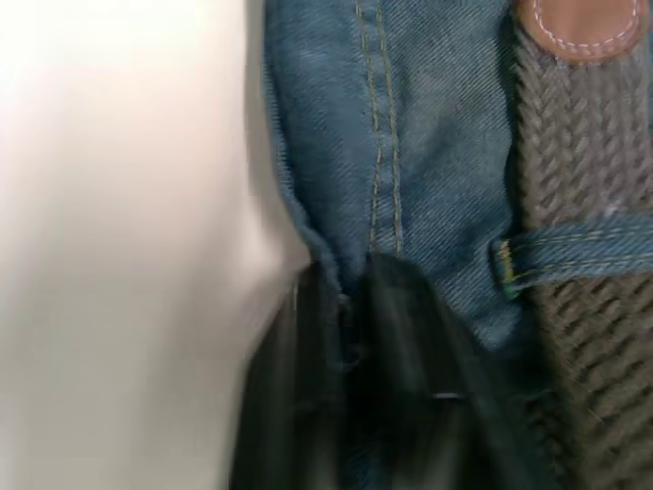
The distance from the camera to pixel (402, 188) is 0.099 metres.
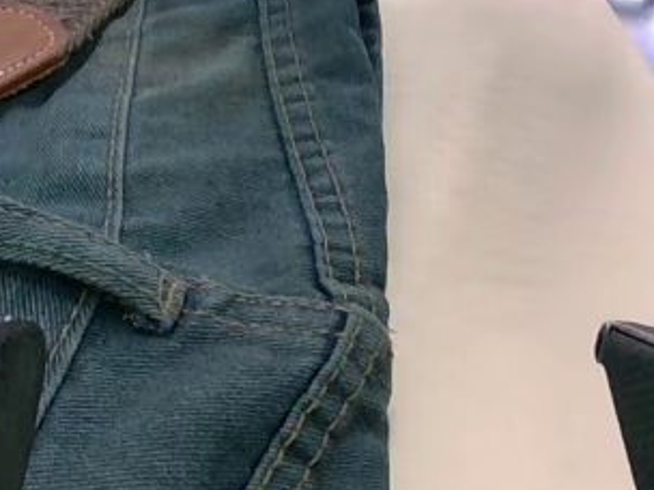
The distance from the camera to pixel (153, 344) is 0.174 metres.
